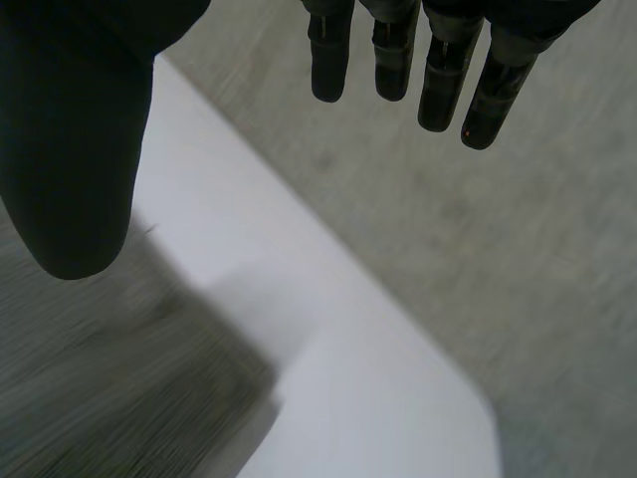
### I'm trying to figure out if the surface at column 213, row 104 or the surface at column 439, row 443 is closer to the camera. Which?
The surface at column 439, row 443

### I'm trying to figure out if the surface at column 616, row 19 or the surface at column 232, row 444 is closer to the camera. Which?
The surface at column 232, row 444

### I'm trying to figure out if the surface at column 319, row 154 or the surface at column 363, row 346 is closer to the camera. Which?
The surface at column 363, row 346

### Estimate how far the surface at column 439, row 443 lies from the surface at column 232, row 444 in the physical scene. Measure in centimetres.
25.7 centimetres

